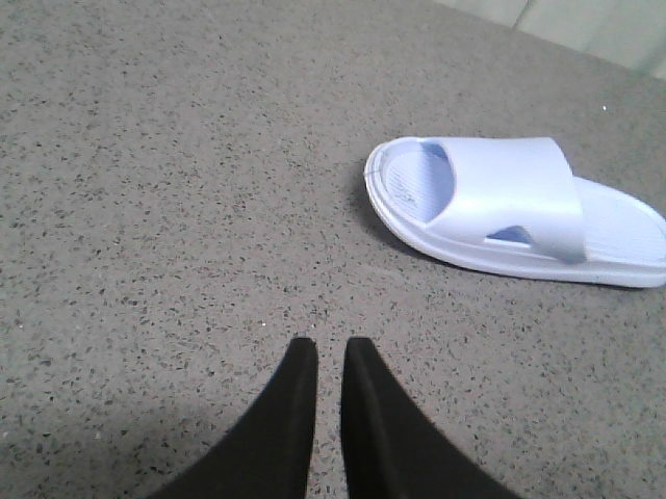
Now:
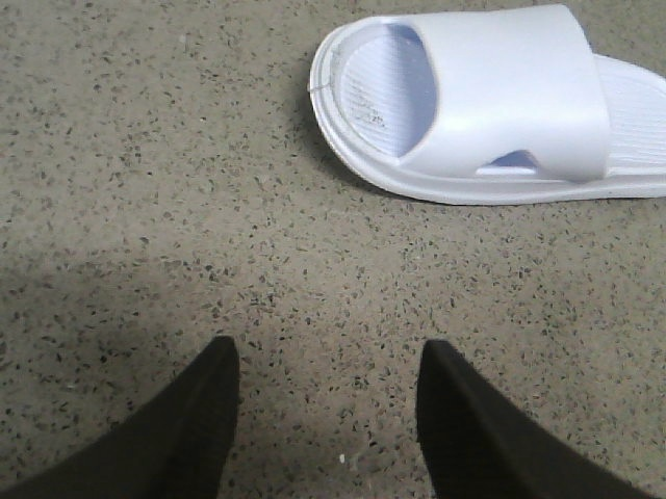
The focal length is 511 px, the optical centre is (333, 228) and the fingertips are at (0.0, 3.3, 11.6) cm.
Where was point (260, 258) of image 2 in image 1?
[320, 283]
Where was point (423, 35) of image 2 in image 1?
[446, 149]
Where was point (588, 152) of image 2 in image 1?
[569, 230]
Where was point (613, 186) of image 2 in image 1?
[598, 271]
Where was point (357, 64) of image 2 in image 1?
[398, 165]
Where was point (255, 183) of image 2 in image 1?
[320, 234]
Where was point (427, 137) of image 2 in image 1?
[446, 209]
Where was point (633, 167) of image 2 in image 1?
[611, 257]
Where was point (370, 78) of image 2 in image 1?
[407, 175]
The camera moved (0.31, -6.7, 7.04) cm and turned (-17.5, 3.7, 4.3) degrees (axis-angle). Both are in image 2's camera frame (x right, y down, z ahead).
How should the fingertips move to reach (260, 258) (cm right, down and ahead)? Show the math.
In image 1: (320, 283)
Lens distortion: small
Corrected for the turn = (320, 283) rotated by (17.5, -3.7, -4.3) degrees = (285, 127)
Disparity in y = 127 - 258 = -131 px
Pixels from centre = 127 - 228 = -101 px
Depth = (focal length × move down - pixels from centre × move ahead) / disparity = (511 × (-6.7) - (-101) × 7.04) / (-131) = (-3423.7 - (-711.04)) / (-131) = -2712.66 / (-131) = 20.7 cm
Right of the camera = (x - centre x) × depth / focal length = (260 - 333) × 20.7 / 511 = -3.0 cm
Down from the camera = (y - centre y) × depth / focal length = (258 - 228) × 20.7 / 511 = 1.2 cm
From the fingertips = (right, down, depth) - fingertips = (-3.0, 1.2, 20.7) - (0.0, 3.3, 11.6) = (-3.0, -2.1, 9.1) cm
Between the fingers? no
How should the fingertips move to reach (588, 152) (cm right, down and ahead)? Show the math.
In image 1: (569, 230)
Lens distortion: small
Corrected for the turn = (569, 230) rotated by (17.5, -3.7, -4.3) degrees = (534, 54)
Disparity in y = 54 - 152 = -98 px
Pixels from centre = 54 - 228 = -174 px
Depth = (focal length × move down - pixels from centre × move ahead) / disparity = (511 × (-6.7) - (-174) × 7.04) / (-98) = (-3423.7 - (-1224.96)) / (-98) = -2198.74 / (-98) = 22.4 cm
Right of the camera ≈ 11.0 cm
Down from the camera ≈ -3.3 cm
From the fingertips = (right, down, depth) - fingertips = (11.0, -3.3, 22.4) - (0.0, 3.3, 11.6) = (11.0, -6.6, 10.8) cm
Between the fingers? no
